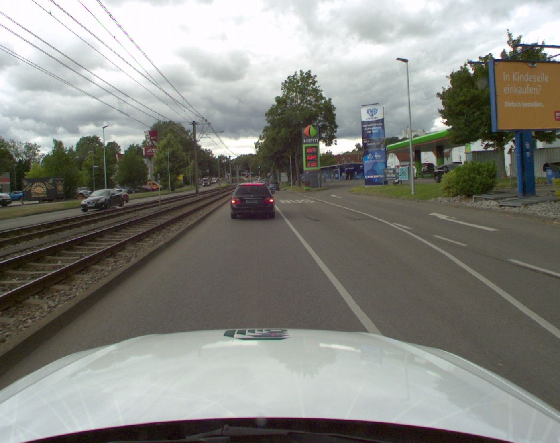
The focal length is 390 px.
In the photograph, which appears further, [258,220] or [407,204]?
[407,204]

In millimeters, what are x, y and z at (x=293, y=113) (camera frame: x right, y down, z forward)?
(1494, -13305, 47709)

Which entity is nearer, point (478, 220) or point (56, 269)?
point (56, 269)

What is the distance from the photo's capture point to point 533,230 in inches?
406

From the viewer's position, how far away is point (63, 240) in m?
10.2

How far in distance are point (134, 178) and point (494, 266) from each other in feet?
241

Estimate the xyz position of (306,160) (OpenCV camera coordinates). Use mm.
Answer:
(3118, -7645, 48703)

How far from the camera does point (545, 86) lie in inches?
605

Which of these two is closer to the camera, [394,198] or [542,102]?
[542,102]

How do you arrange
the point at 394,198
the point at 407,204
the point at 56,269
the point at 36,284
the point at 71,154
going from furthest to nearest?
1. the point at 71,154
2. the point at 394,198
3. the point at 407,204
4. the point at 56,269
5. the point at 36,284

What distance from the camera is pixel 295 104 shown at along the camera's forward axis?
51.5 metres

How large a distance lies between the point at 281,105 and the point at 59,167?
27.8 meters

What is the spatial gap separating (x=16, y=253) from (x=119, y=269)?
3.77 metres

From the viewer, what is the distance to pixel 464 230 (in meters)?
11.1

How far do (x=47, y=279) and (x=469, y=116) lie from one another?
23571mm

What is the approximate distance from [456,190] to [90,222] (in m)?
16.5

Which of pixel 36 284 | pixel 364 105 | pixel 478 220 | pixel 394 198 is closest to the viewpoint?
pixel 36 284

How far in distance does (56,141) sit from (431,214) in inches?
1723

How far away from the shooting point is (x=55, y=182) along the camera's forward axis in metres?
39.7

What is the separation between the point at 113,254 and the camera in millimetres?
7914

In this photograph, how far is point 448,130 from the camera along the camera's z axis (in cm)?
2695

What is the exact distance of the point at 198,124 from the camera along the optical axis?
37114mm

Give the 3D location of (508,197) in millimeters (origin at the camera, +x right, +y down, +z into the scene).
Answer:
(8733, -989, 15737)
